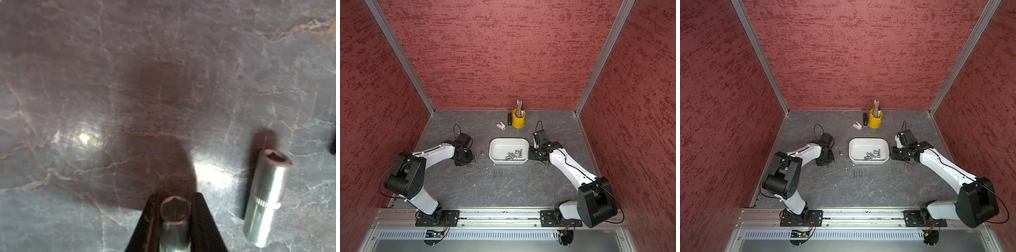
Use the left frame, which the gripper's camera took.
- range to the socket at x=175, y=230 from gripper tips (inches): 0.6
